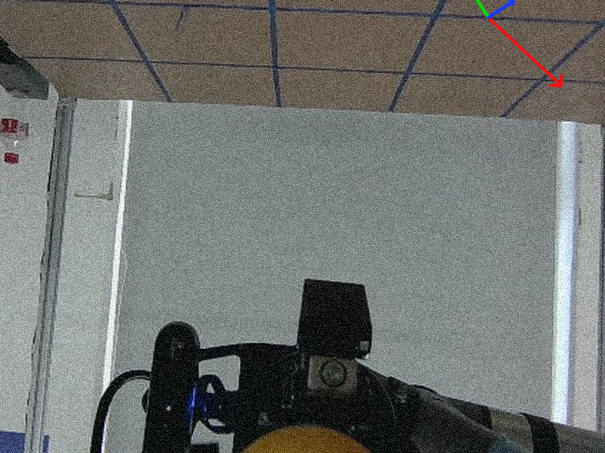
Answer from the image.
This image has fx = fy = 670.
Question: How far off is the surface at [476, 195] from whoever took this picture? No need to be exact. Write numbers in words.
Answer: two hundred forty-eight centimetres

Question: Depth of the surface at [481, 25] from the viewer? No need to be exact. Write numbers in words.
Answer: one hundred two centimetres

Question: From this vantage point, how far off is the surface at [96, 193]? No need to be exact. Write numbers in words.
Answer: two hundred fifty-two centimetres

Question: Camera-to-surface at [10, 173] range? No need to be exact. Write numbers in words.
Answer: two hundred fifty-nine centimetres

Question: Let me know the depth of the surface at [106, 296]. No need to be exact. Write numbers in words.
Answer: two hundred fifty centimetres

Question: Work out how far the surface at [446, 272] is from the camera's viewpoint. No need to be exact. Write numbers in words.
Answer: two hundred forty-six centimetres

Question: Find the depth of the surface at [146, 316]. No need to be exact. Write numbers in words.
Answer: two hundred forty-eight centimetres

